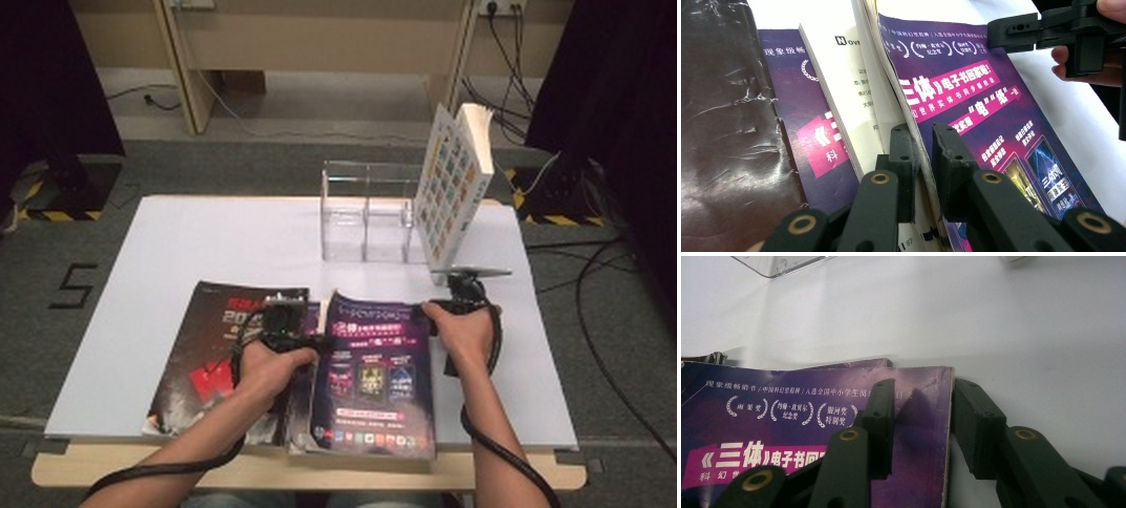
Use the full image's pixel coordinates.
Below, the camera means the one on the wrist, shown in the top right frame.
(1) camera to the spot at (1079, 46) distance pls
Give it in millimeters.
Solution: 170
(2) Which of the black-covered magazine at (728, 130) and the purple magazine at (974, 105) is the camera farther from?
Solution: purple magazine
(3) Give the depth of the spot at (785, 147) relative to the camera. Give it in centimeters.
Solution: 9.7
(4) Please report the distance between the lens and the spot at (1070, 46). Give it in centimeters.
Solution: 18.8
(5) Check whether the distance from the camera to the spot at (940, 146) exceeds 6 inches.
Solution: no
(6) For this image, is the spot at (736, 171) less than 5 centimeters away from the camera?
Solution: no
